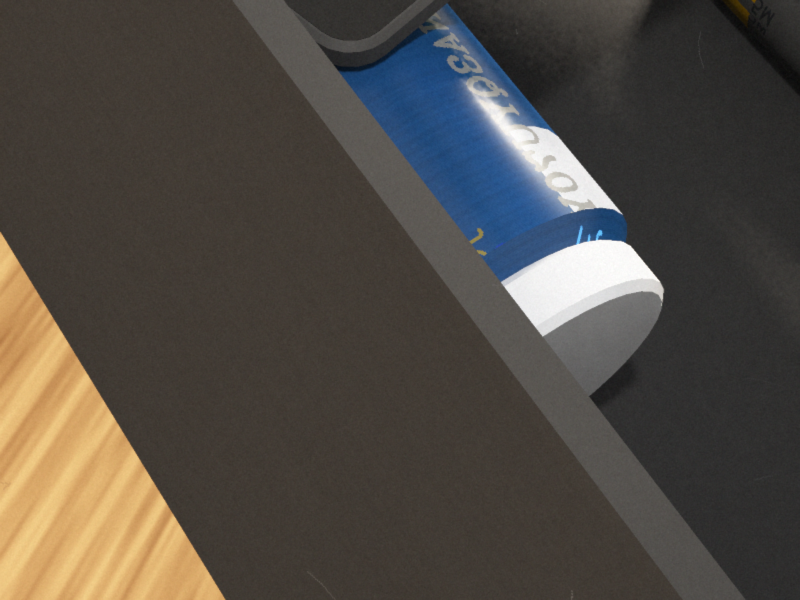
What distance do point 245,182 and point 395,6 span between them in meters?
0.072

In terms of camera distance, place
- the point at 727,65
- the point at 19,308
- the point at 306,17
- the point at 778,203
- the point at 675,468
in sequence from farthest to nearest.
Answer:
the point at 727,65
the point at 778,203
the point at 675,468
the point at 19,308
the point at 306,17

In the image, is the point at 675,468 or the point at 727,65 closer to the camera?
the point at 675,468

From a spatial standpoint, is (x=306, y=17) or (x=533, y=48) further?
(x=533, y=48)

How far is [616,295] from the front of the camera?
0.983 feet

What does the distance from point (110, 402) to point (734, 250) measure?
213 millimetres

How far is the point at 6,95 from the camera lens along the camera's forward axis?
1.068 feet

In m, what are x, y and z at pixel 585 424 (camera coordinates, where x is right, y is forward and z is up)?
(0.028, 0.215, -0.019)

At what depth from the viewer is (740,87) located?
1.656 feet

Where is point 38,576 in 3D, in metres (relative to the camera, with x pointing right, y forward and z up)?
(-0.076, 0.298, -0.058)

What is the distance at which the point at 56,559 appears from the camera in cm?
30.1

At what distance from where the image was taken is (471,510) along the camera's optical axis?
0.765 ft

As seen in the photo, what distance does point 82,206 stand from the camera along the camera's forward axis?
0.311m

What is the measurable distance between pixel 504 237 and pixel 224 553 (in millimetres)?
91

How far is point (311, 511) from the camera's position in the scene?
272 millimetres

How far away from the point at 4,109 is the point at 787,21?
287 millimetres

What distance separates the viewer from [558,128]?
452 millimetres

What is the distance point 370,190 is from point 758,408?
0.693ft

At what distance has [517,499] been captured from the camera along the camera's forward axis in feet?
0.733

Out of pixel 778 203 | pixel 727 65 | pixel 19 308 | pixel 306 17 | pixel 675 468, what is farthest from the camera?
pixel 727 65

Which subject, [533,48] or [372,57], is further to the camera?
[533,48]

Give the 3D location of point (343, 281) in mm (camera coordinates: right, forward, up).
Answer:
(-10, 243, 3)

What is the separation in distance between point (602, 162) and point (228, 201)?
0.688 feet
